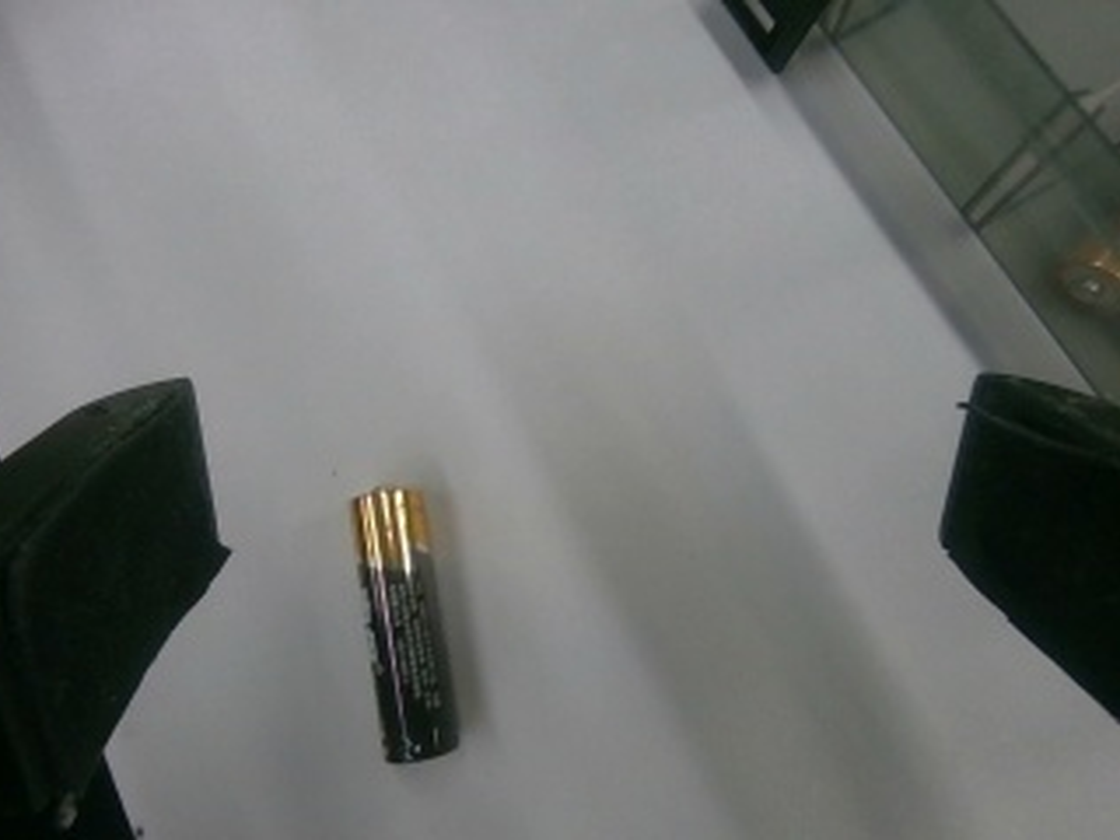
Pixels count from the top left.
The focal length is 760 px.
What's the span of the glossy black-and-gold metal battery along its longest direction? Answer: 4.9 cm.
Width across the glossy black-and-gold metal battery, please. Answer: 1.2 cm.
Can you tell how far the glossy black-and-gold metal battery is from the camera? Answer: 13.8 cm.
